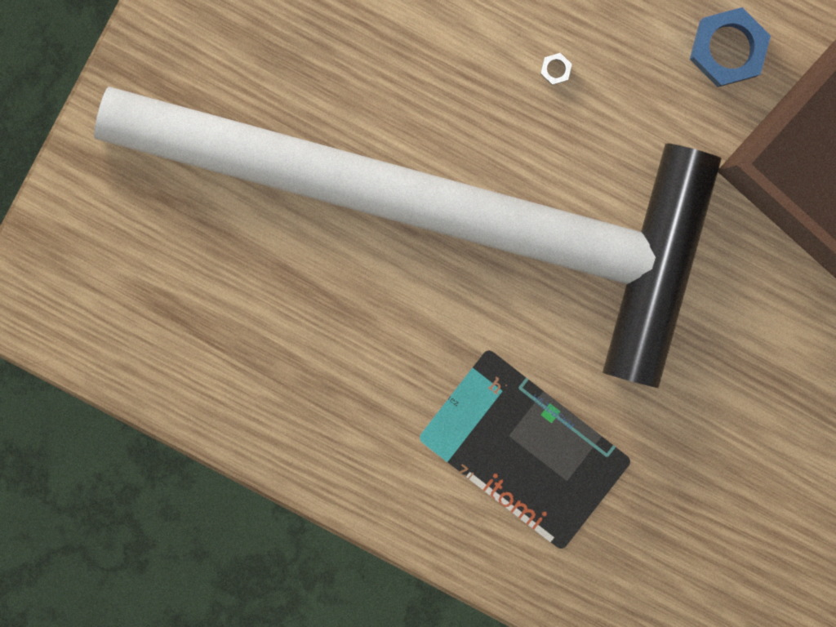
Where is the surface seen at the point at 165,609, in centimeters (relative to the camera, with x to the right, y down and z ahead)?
(-19.0, 22.3, 192.4)

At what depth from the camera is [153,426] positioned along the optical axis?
1.193m

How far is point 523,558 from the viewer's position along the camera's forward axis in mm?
1194

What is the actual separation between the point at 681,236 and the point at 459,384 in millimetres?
125

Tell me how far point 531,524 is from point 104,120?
27.2cm

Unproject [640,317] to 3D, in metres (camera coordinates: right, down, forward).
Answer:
(0.102, 0.002, 1.167)

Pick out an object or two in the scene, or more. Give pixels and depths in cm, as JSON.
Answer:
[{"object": "nut", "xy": [753, 36], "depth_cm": 117.3}]

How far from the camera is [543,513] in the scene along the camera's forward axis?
3.915 ft

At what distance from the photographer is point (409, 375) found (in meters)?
1.193

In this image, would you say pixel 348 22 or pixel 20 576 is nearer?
pixel 348 22

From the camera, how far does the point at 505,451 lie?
3.913 ft

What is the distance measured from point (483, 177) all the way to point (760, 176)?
0.462ft

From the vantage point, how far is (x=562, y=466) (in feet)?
3.913

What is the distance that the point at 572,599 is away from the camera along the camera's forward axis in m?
1.195

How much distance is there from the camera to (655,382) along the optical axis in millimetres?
1172

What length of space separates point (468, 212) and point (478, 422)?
0.101 m

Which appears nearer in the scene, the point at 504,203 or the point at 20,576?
the point at 504,203
